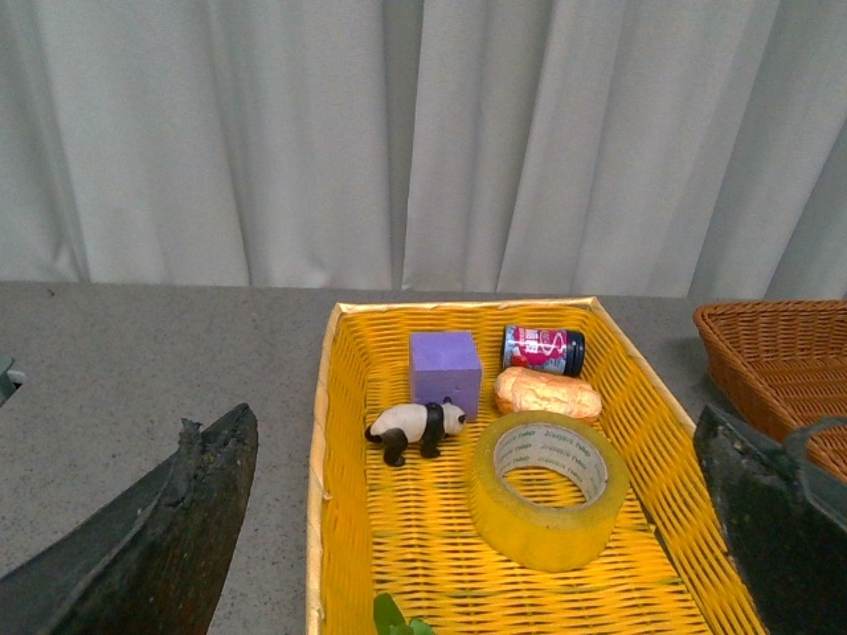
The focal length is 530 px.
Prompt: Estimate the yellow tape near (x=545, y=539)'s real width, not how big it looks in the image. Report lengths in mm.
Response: About 100 mm, judging by the image.

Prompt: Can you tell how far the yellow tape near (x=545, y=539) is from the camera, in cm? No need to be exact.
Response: 35 cm or so.

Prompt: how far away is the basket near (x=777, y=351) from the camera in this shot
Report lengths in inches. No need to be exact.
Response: Looks like 23 in.

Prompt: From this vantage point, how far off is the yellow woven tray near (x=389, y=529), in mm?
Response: Its depth is about 386 mm.

